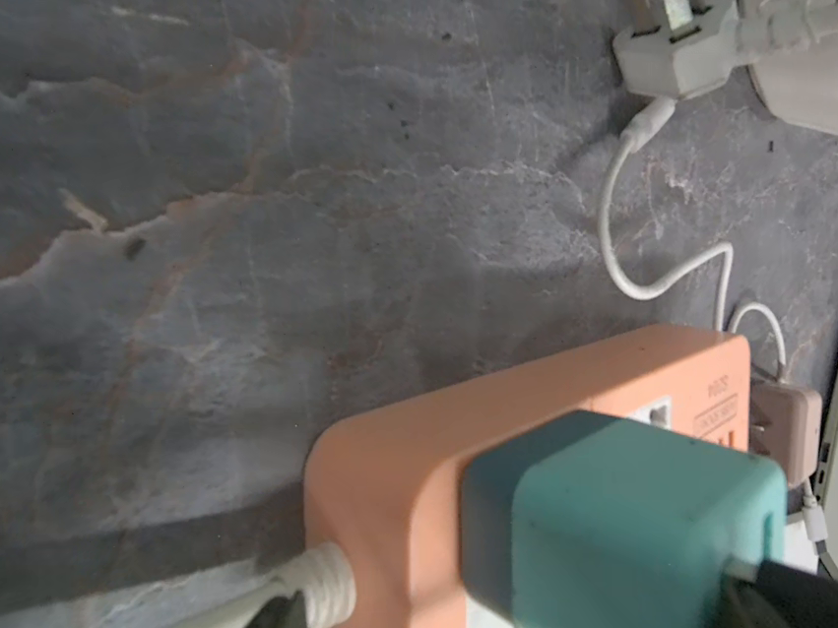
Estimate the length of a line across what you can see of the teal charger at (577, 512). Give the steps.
Actual span ~ 4.4 cm
Endpoints: (471, 462), (721, 580)
Span in the image = sqrt((721 - 471)**2 + (580 - 462)**2) = 276 px
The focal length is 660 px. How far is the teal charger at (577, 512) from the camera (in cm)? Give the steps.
Distance = focal length * actual span / span in the image = 660 * 4.4 / 276 = 10.5 cm
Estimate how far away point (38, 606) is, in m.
0.097
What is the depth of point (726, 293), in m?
0.290
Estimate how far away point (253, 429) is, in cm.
12.1
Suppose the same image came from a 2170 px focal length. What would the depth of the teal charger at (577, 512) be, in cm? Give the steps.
Distance = focal length * actual span / span in the image = 2170 * 4.4 / 276 = 34.6 cm
